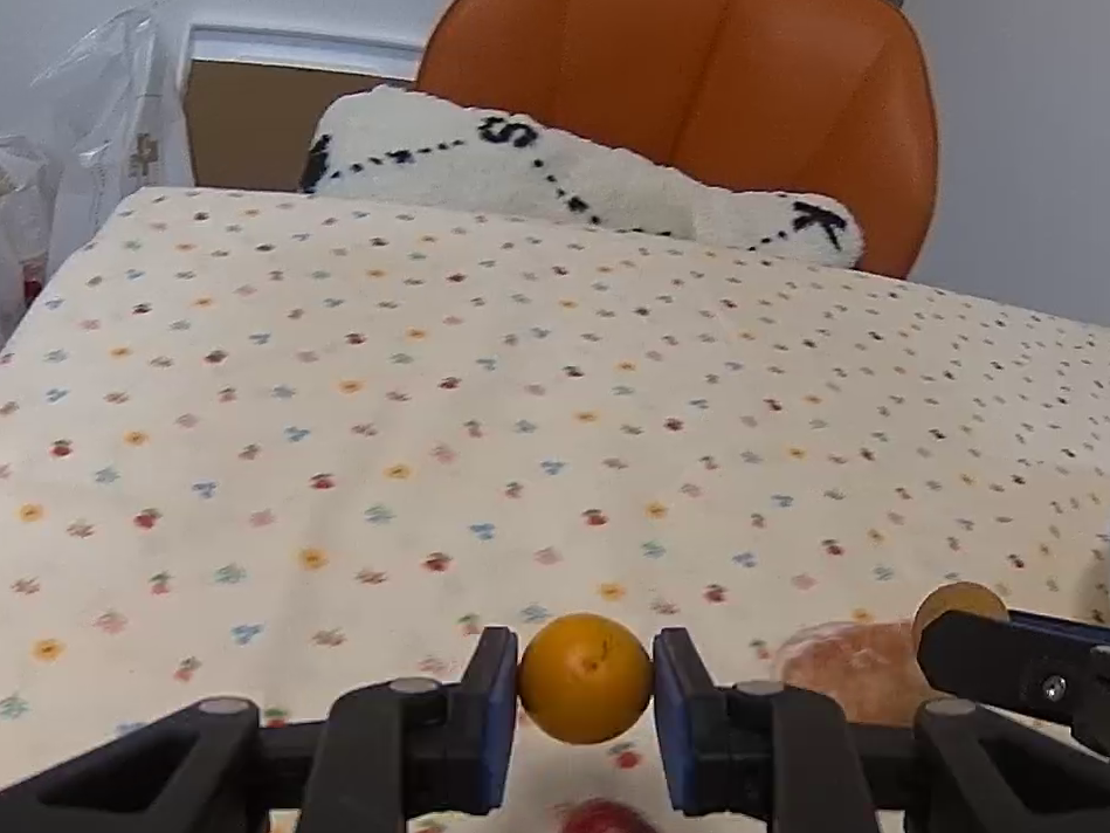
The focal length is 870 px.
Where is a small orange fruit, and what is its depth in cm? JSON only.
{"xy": [585, 676], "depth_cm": 13.8}
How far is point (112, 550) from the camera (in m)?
0.219
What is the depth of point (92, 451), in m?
0.247
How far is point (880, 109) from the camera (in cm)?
70.8
